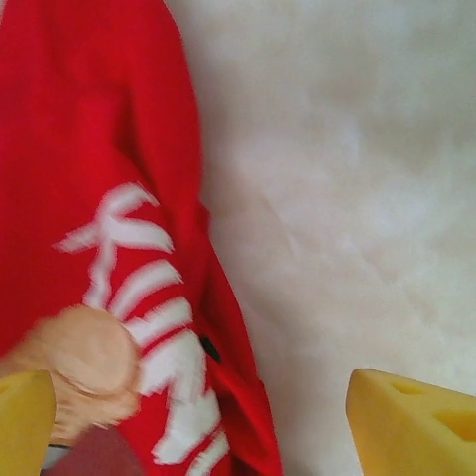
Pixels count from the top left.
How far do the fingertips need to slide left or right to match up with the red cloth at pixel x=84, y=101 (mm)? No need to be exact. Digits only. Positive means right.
-62
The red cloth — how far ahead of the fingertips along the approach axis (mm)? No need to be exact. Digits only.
154
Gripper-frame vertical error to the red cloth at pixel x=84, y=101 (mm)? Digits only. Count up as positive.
49
